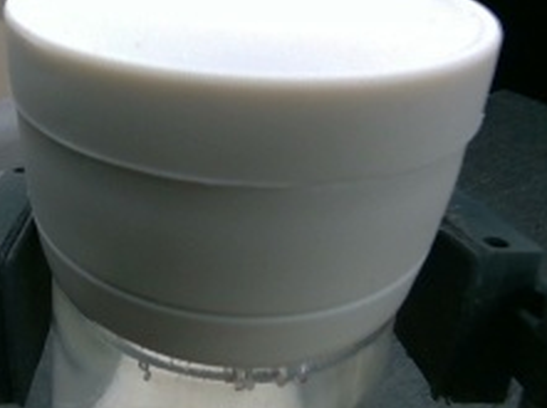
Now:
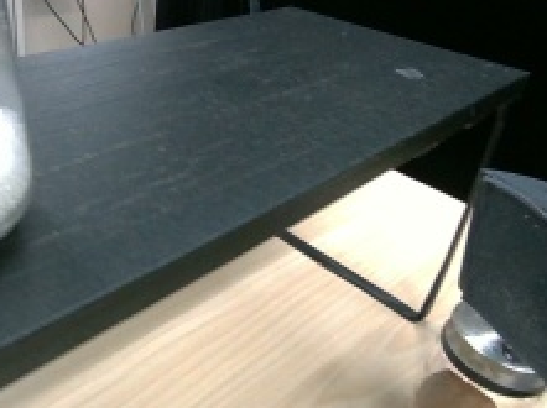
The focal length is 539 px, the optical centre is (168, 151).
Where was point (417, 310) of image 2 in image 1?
out of view
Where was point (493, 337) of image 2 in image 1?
out of view
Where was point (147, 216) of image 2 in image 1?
out of view
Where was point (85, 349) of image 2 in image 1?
out of view
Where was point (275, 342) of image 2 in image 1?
out of view
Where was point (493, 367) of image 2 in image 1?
out of view
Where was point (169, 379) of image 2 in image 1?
out of view
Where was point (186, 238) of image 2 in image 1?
out of view
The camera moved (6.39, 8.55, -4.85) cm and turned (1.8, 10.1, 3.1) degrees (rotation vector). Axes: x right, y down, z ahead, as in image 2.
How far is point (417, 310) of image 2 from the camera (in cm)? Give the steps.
Match in image 1: out of view, so can't triangulate
Depth ≈ 46.1 cm
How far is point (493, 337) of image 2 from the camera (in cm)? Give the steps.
Match in image 1: out of view, so can't triangulate
Depth ≈ 29.1 cm
